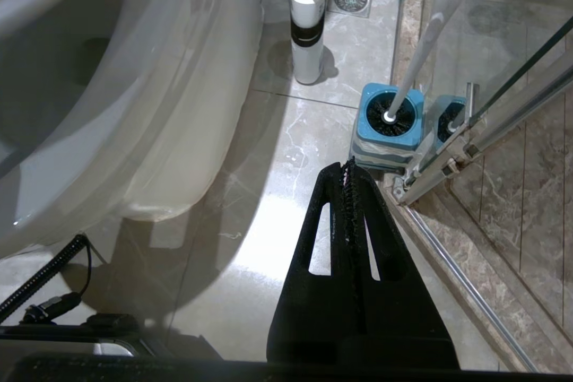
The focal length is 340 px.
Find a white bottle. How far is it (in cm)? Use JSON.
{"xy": [304, 76], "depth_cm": 69.2}
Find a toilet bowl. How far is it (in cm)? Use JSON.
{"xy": [109, 86], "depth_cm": 26.9}
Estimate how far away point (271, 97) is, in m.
0.718
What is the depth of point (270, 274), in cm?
63.5
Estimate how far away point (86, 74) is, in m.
0.512
